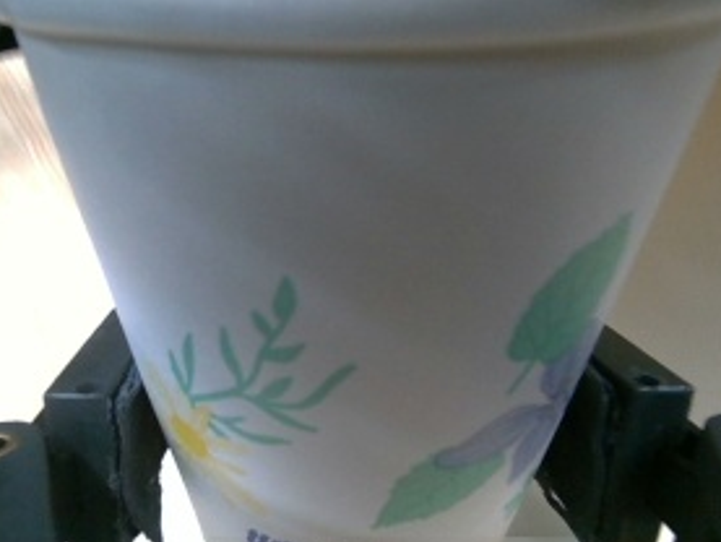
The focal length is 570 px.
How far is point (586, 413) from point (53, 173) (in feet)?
0.869

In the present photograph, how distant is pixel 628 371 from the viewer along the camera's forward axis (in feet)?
0.248

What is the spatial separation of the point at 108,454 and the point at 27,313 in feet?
0.521

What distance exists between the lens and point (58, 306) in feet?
0.652

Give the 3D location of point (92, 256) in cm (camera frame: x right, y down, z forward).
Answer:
(-10.9, -0.6, 22.0)

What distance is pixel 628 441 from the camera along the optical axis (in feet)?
0.242

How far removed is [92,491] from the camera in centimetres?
6.6

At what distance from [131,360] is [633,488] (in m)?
0.068

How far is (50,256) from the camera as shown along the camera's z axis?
0.714 feet

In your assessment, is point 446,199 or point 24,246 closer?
point 446,199

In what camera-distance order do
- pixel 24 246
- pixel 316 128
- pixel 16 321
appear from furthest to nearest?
pixel 24 246
pixel 16 321
pixel 316 128

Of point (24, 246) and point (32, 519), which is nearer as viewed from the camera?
point (32, 519)

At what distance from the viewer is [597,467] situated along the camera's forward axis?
0.077m

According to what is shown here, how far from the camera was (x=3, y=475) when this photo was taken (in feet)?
0.179

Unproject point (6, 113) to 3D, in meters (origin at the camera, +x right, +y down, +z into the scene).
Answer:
(-0.200, -0.090, 0.300)

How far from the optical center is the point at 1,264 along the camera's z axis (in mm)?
212

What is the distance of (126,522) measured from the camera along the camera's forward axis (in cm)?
6.9

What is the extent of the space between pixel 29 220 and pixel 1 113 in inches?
4.34

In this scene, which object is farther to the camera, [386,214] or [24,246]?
[24,246]

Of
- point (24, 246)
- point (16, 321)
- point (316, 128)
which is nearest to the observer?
point (316, 128)

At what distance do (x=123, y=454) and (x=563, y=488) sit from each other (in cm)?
6.1

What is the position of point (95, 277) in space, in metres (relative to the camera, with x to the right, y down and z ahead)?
(-0.104, 0.002, 0.212)
